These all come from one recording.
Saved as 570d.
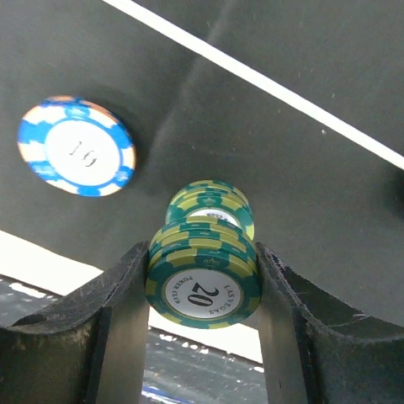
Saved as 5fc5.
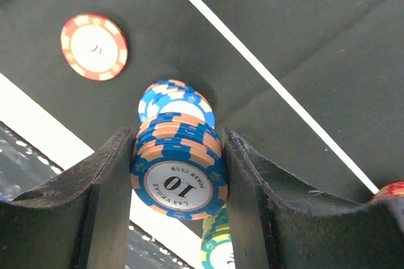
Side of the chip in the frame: left.
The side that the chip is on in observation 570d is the left.
